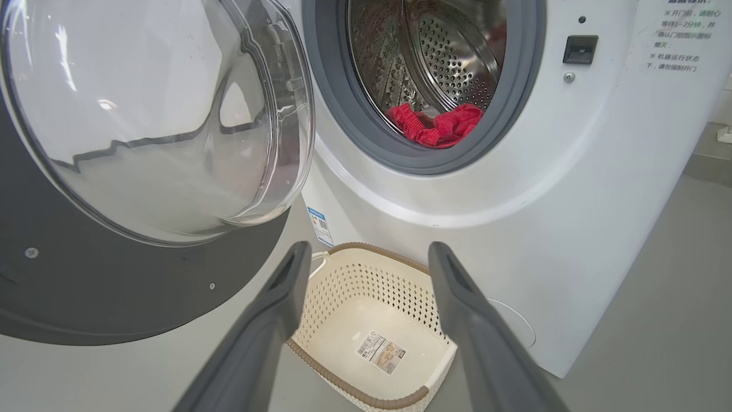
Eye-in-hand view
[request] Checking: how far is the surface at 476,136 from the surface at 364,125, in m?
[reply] From the surface at 476,136 to the surface at 364,125 it is 0.200 metres.
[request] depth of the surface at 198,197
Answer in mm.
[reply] In this image, the depth of the surface at 198,197 is roughly 261 millimetres.
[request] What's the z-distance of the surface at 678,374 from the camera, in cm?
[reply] The surface at 678,374 has a depth from the camera of 41.4 centimetres.
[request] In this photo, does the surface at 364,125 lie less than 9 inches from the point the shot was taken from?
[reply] no
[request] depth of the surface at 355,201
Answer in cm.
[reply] In this image, the depth of the surface at 355,201 is roughly 53.6 centimetres.
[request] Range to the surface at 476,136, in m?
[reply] The surface at 476,136 sits 0.332 metres from the camera.
